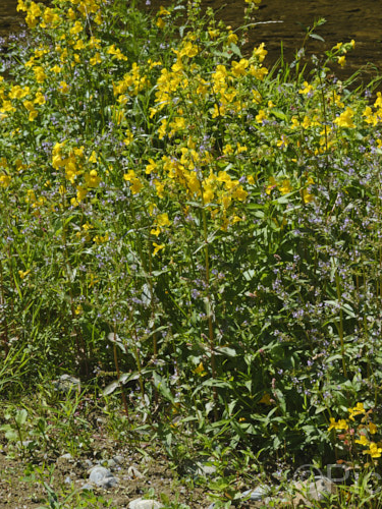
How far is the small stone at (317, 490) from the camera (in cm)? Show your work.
Edge pixels: (292, 499), (336, 488)
Physical span ≈ 16.4 cm
Span in pixels = √((336 - 292)² + (499 - 488)²) = 45 px
Focal length ≈ 800 px
Depth = focal length · physical span / span in pixels = 800 · 16.4 / 45 = 291.6 cm
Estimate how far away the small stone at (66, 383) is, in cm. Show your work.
Edge pixels: (52, 382), (80, 387)
Physical span ≈ 12.2 cm
Span in pixels = √((80 - 52)² + (387 - 382)²) = 28 px
Depth = focal length · physical span / span in pixels = 800 · 12.2 / 28 = 348.6 cm
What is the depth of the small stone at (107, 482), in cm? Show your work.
Edge pixels: (93, 483), (118, 479)
Physical span ≈ 9.2 cm
Span in pixels = √((118 - 93)² + (483 - 479)²) = 25 px
Depth = focal length · physical span / span in pixels = 800 · 9.2 / 25 = 294.4 cm
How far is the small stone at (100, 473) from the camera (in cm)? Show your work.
Edge pixels: (88, 476), (112, 476)
Physical span ≈ 8.6 cm
Span in pixels = 112 - 88 = 24 px
Depth = focal length · physical span / span in pixels = 800 · 8.6 / 24 = 286.7 cm
